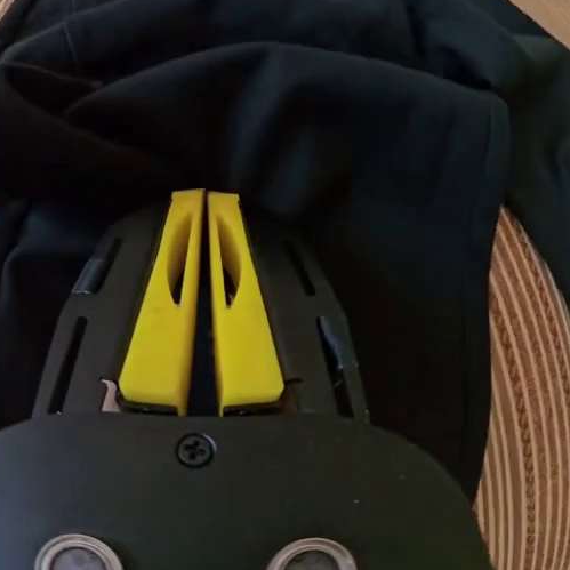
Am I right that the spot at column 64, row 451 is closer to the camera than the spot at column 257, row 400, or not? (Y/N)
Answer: Y
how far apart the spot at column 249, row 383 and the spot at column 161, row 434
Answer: 23mm
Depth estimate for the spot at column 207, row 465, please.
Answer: 53mm
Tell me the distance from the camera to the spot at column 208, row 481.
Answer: 51mm
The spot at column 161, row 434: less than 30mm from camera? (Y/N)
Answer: N
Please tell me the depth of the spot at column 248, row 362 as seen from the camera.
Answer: 75mm
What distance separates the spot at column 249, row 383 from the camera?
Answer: 72mm
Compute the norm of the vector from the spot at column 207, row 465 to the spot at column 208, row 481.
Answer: 3mm
